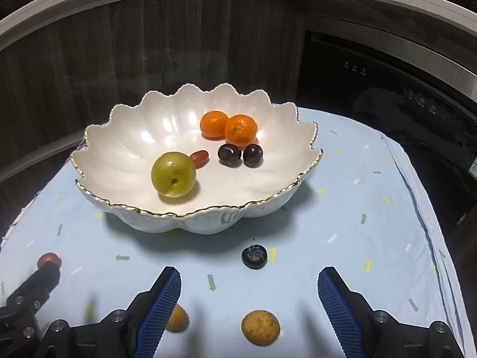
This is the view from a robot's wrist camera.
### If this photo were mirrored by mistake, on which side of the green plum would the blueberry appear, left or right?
left

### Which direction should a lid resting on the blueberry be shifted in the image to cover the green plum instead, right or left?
left

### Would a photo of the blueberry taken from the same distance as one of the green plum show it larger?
no

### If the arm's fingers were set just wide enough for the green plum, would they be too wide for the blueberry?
yes

